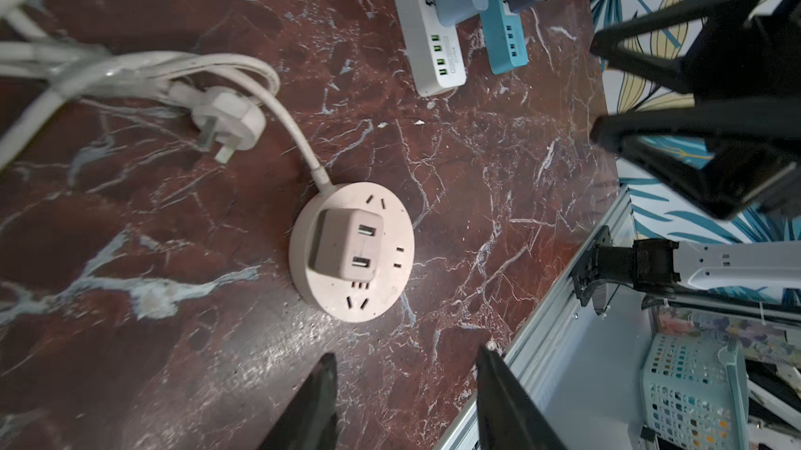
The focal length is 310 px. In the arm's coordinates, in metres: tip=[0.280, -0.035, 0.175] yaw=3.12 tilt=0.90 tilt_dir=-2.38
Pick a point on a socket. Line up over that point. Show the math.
Socket: pixel (430, 39)
Where the gripper would land: (251, 289)
Error right in the picture: about 0.141 m
Error up in the picture: about 0.209 m
Picture right, in the arm's axes = (cos(yaw), sin(yaw)) = (cos(3.12), sin(3.12)) = (-1.000, 0.022)
Picture up, in the arm's axes = (-sin(yaw), cos(yaw)) = (-0.022, -1.000)
Move = error right * picture right + error up * picture up = 0.141 * (-1.000, 0.022) + 0.209 * (-0.022, -1.000) = (-0.146, -0.206) m
New position = tip + move = (0.280, -0.035) + (-0.146, -0.206) = (0.134, -0.241) m
Distance to move = sqrt((-0.146)^2 + (-0.206)^2) = 0.252 m
Lined up before moving (within 0.02 m)? 0.252 >= 0.02, so no
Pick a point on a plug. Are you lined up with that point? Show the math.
Plug: pixel (228, 117)
Where the gripper would land: (251, 289)
Error right in the picture: about -0.028 m
Error up in the picture: about 0.098 m
Picture right, in the arm's axes = (cos(yaw), sin(yaw)) = (cos(3.12), sin(3.12)) = (-1.000, 0.022)
Picture up, in the arm's axes = (-sin(yaw), cos(yaw)) = (-0.022, -1.000)
Move = error right * picture right + error up * picture up = -0.028 * (-1.000, 0.022) + 0.098 * (-0.022, -1.000) = (0.026, -0.099) m
New position = tip + move = (0.280, -0.035) + (0.026, -0.099) = (0.306, -0.134) m
Distance to move = sqrt(0.026^2 + (-0.099)^2) = 0.102 m
Lined up (within 0.02 m)? 0.102 >= 0.02, so no
